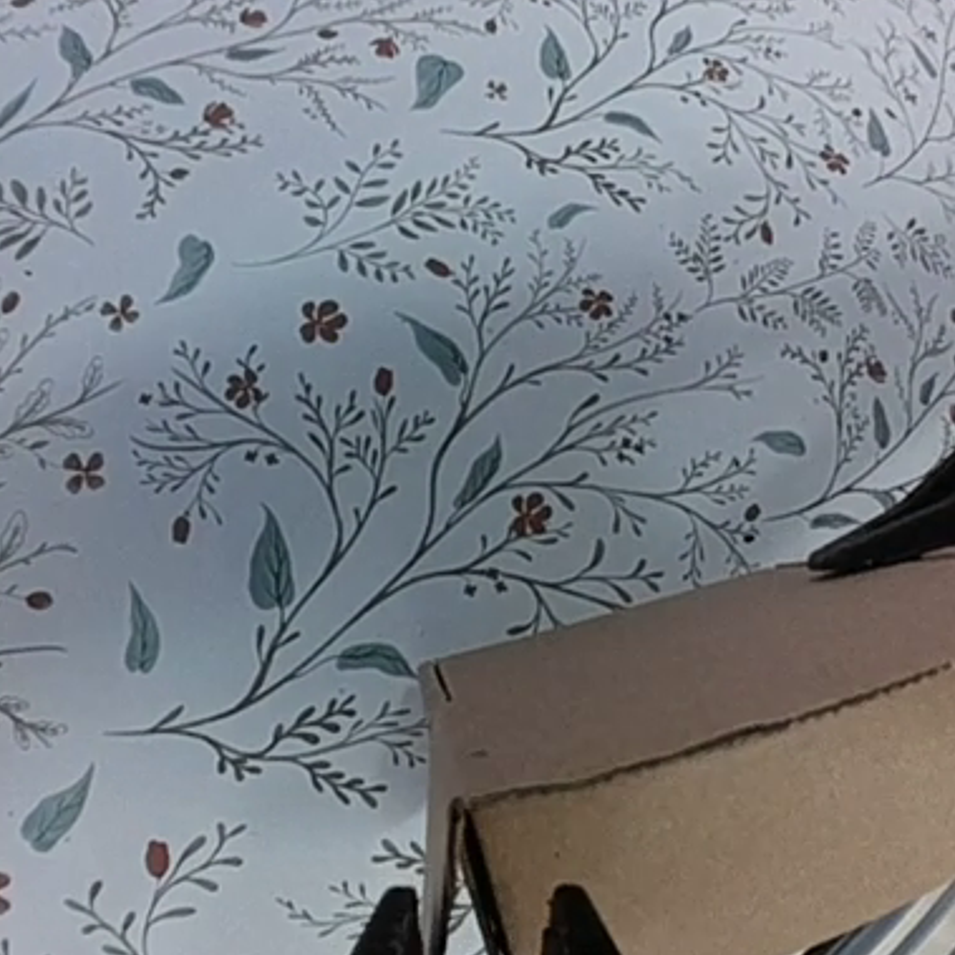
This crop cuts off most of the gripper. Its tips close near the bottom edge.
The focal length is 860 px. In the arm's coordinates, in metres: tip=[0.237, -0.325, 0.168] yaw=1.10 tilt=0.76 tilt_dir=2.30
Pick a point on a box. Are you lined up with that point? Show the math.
Box: pixel (769, 837)
Where the gripper would land if lowered vertically: (306, 794)
Gap right in the image ≈ 0.056 m
Gap up in the image ≈ 0.004 m
Image right, in the arm's axes = (cos(yaw), sin(yaw)) = (cos(1.10), sin(1.10)) = (0.454, 0.891)
Image up, in the arm's axes = (-sin(yaw), cos(yaw)) = (-0.891, 0.454)
Move = gap right × image right + gap up × image up = 0.056 × (0.454, 0.891) + 0.004 × (-0.891, 0.454) = (0.022, 0.052) m
Target = tip + move = (0.237, -0.325) + (0.022, 0.052) = (0.259, -0.273) m
Length of the move = √(0.022² + 0.052²) = 0.056 m
Lined up (within 0.02 m)? 0.056 ≥ 0.02, so no
